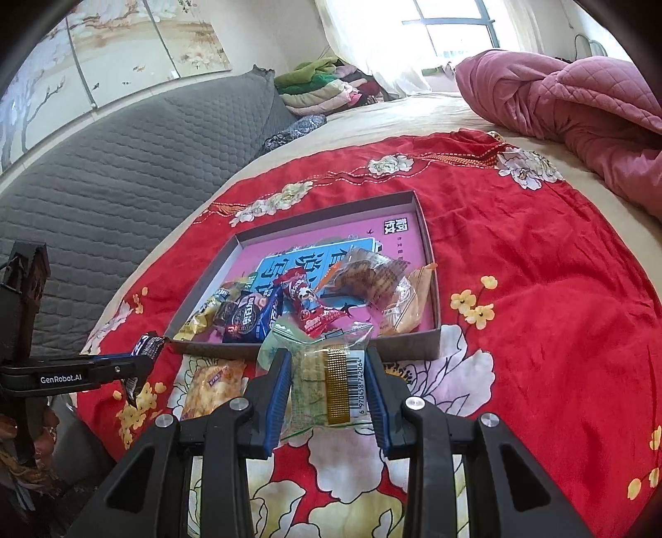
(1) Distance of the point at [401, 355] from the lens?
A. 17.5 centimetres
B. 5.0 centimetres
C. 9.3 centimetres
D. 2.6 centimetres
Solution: A
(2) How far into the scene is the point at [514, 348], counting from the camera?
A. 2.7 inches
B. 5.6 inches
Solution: B
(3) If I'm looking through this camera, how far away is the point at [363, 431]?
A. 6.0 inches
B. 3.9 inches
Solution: A
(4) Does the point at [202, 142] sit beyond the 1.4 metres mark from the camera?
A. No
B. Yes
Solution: A
